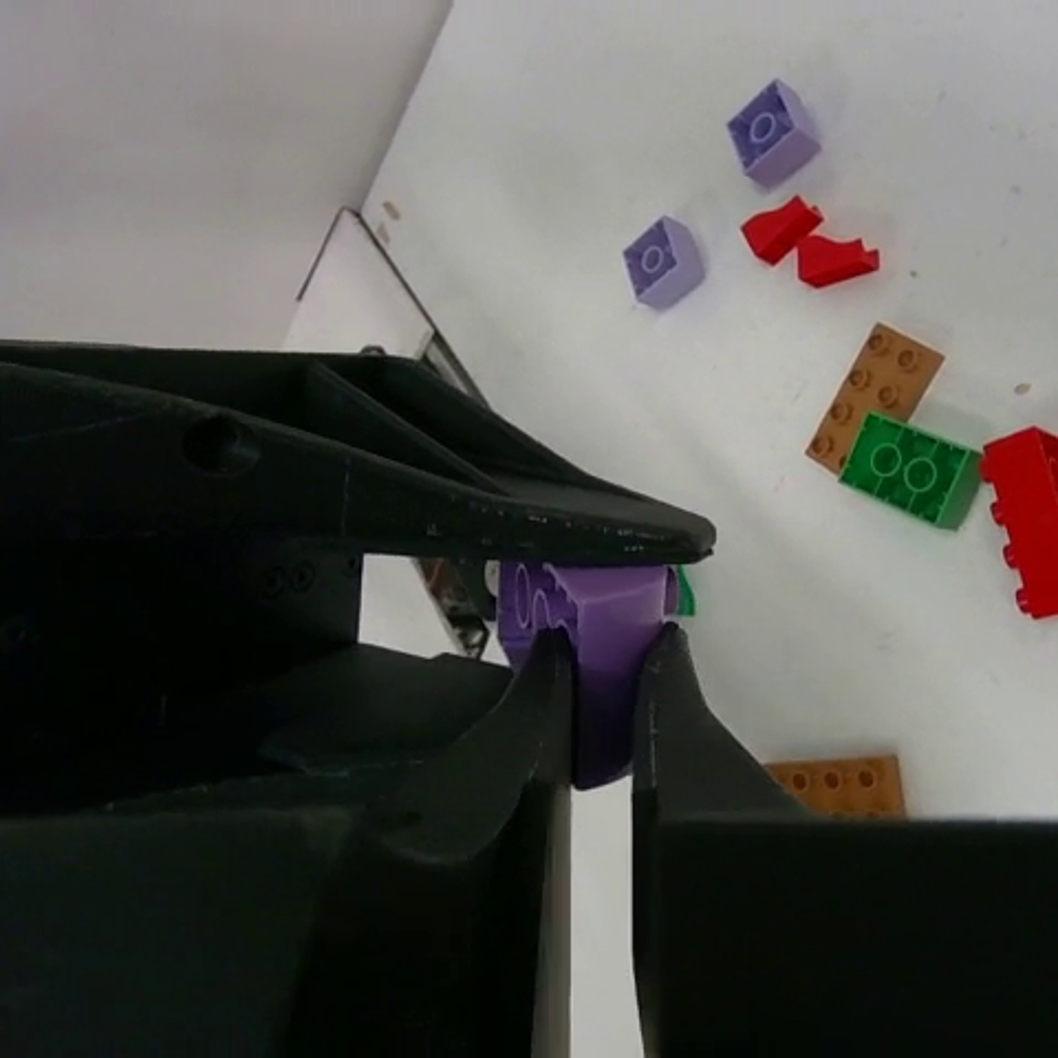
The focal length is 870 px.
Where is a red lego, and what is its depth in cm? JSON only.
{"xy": [1052, 549], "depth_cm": 28.7}
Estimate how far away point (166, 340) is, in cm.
71.5
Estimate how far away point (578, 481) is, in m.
0.16
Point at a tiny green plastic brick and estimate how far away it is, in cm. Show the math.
Position in the image: (924, 474)
Edges: (856, 444), (973, 496)
Size in pixels = sqrt((973 - 856)**2 + (496 - 444)**2) = 128 px
Real size ~ 5.0 cm
Depth = focal length * real size / size in pixels = 870 * 5.0 / 128 = 34.0 cm
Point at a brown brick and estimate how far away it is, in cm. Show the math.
Position in the image: (891, 375)
Edges: (842, 388), (899, 420)
Size in pixels = sqrt((899 - 842)**2 + (420 - 388)**2) = 65 px
Real size ~ 2.8 cm
Depth = focal length * real size / size in pixels = 870 * 2.8 / 65 = 37.5 cm
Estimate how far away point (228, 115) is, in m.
0.62
